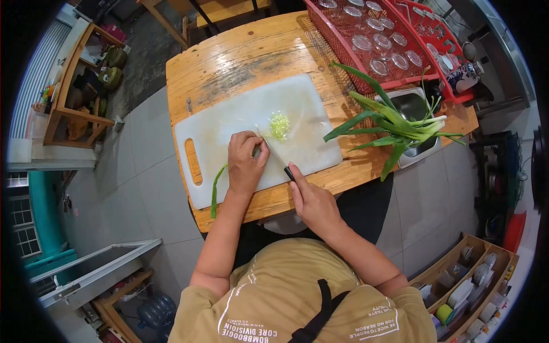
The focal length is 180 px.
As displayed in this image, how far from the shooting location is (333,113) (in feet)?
1.334

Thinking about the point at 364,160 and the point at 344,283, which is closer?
the point at 344,283

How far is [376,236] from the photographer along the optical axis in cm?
46.0

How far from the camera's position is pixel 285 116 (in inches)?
15.85

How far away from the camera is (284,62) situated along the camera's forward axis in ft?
1.375

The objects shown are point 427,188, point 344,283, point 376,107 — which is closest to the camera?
point 344,283

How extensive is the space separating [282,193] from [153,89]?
59.15 inches

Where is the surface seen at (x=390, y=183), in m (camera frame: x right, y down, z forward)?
(0.354, 0.040, 0.475)

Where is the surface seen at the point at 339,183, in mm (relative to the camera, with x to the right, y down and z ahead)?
(147, 31, 407)

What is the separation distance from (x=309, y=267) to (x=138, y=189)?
4.647 feet

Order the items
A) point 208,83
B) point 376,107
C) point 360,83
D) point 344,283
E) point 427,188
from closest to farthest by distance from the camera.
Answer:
point 344,283
point 376,107
point 360,83
point 208,83
point 427,188

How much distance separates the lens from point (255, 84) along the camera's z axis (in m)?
0.424

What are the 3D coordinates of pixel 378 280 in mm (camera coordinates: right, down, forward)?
(221, 243, 284)

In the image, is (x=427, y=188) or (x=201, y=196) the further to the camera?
(x=427, y=188)

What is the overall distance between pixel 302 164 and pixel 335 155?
82mm

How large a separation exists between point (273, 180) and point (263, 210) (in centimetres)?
8.1

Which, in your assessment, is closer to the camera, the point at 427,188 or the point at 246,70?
the point at 246,70

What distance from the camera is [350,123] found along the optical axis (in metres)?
0.307

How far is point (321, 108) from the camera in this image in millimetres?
398

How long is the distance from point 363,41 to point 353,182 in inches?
14.93

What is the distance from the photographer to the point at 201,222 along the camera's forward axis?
0.431m

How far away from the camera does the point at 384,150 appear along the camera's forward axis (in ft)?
1.310

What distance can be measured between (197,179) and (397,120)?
47.8 cm
